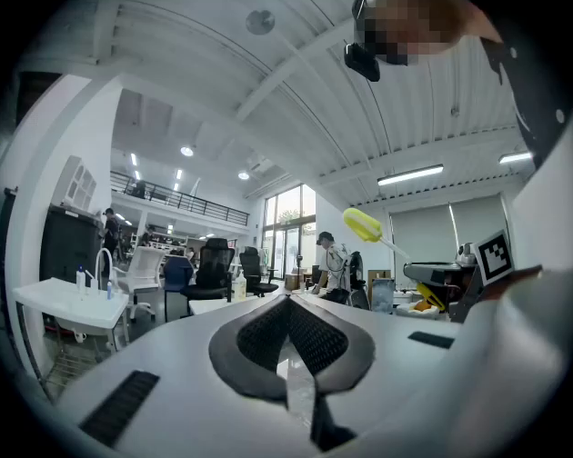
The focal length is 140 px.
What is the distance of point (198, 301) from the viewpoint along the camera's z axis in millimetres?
1005

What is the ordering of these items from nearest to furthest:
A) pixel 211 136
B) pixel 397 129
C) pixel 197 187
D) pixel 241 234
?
pixel 397 129
pixel 211 136
pixel 197 187
pixel 241 234

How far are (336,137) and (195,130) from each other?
458.5 centimetres

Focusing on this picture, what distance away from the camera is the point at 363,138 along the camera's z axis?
1.60m

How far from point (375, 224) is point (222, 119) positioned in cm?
177.2

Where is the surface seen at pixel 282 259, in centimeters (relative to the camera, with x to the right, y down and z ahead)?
(-17.8, 132.9, 585.7)

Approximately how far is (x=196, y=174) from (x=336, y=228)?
606.6cm

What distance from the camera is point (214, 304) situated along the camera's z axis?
39.26 inches

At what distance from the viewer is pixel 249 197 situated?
745.8 cm

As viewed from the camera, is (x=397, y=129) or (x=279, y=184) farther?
(x=279, y=184)

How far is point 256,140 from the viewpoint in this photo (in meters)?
1.55

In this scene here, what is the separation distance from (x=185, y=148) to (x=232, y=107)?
4738 millimetres

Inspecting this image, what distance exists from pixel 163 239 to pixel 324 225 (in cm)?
642.6

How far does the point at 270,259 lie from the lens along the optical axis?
6.30 meters

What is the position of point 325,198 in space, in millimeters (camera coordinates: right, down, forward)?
(889, -702, 3039)

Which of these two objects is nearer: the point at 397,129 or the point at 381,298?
the point at 397,129

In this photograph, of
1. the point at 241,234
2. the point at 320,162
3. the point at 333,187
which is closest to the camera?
the point at 320,162

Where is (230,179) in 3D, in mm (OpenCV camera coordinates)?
(-2791, -2476, 6323)

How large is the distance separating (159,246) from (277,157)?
19.237 feet

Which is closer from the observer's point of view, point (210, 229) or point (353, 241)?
point (353, 241)

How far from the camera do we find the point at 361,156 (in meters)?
1.98

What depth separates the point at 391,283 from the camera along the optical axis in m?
2.54

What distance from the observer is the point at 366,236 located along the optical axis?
0.845ft
